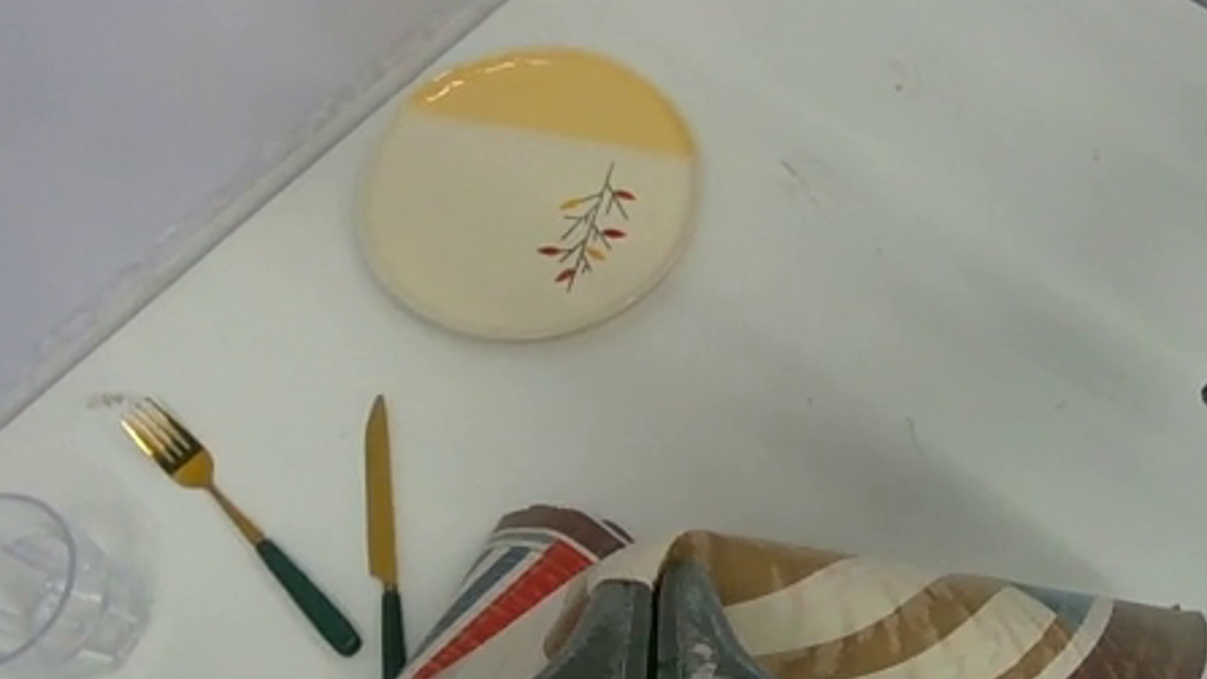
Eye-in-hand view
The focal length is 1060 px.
Q: distance between the plate seen at column 531, row 182 and the fork seen at column 158, row 434? No need to be exact. 10 in
What is the distance between the camera and the fork? No need to be exact. 24 in
Planning a pinch grasp: is the plate narrower than the 16 in finger gap? Write 1 for yes and 0 for no. 1
Guess how far the plate is from the lens. No need to be exact. 26 in
